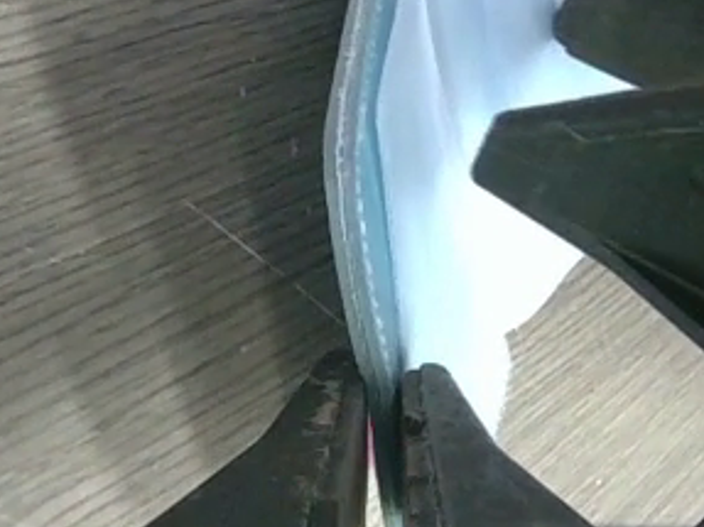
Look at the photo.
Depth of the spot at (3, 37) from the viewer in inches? Roughly 5.3 inches from the viewpoint.
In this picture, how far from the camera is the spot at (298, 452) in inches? That's 4.0 inches.
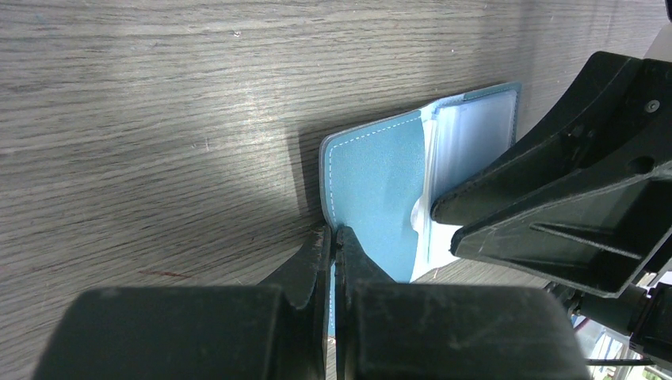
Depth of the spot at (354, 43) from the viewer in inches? Roughly 5.3 inches from the viewpoint.
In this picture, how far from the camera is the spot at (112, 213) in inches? That's 3.9 inches.
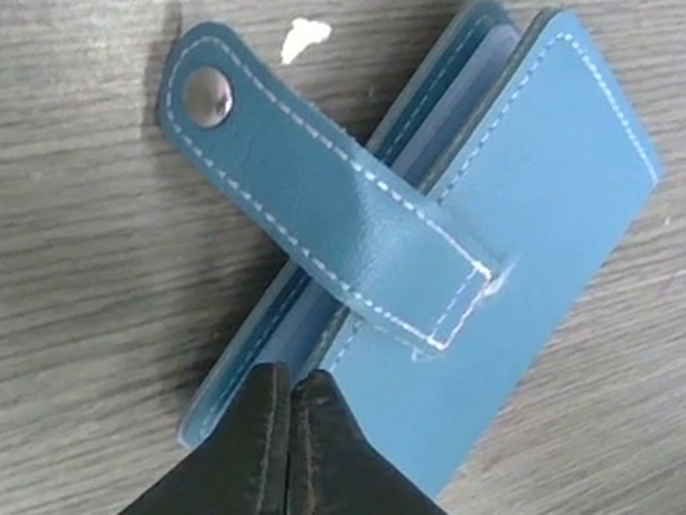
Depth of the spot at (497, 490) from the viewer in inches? Roughly 10.3 inches from the viewpoint.
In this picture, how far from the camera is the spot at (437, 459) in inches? That's 7.9 inches.
